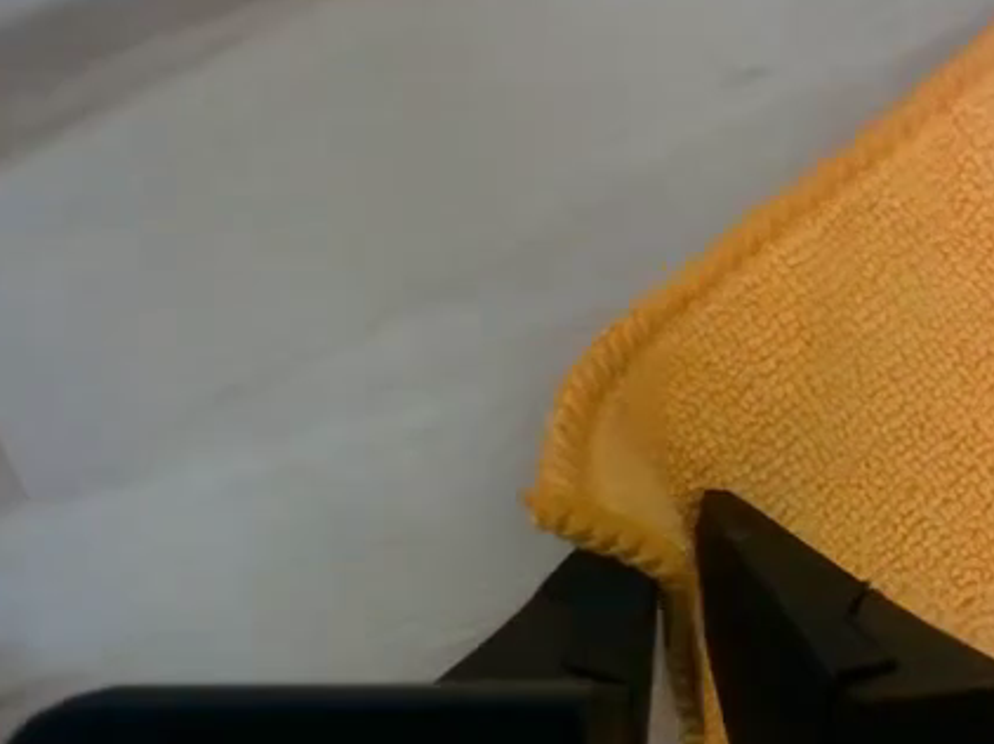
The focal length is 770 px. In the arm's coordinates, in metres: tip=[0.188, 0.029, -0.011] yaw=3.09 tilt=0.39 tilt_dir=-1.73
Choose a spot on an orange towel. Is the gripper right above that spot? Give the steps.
Orange towel: pixel (992, 356)
Where the gripper would land: (667, 533)
Offset right in the picture ≈ 0.047 m
Offset up in the picture ≈ 0.025 m
Picture right, in the arm's axes = (cos(yaw), sin(yaw)) = (cos(3.09), sin(3.09)) = (-0.999, 0.052)
Picture up, in the arm's axes = (-sin(yaw), cos(yaw)) = (-0.052, -0.999)
Move = offset right · picture right + offset up · picture up = 0.047 · (-0.999, 0.052) + 0.025 · (-0.052, -0.999) = (-0.048, -0.023) m
Goal = tip + move = (0.188, 0.029) + (-0.048, -0.023) = (0.140, 0.006) m
Length of the move = √((-0.048)² + (-0.023)²) = 0.053 m
Lined up (within 0.02 m)? 0.053 ≥ 0.02, so no
